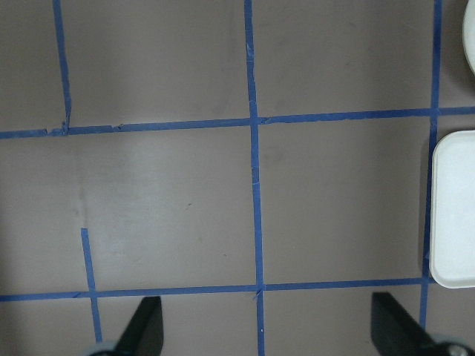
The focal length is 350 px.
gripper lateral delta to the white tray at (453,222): 11 inches right.
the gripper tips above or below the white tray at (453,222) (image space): Below.
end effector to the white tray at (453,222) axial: 13 inches.
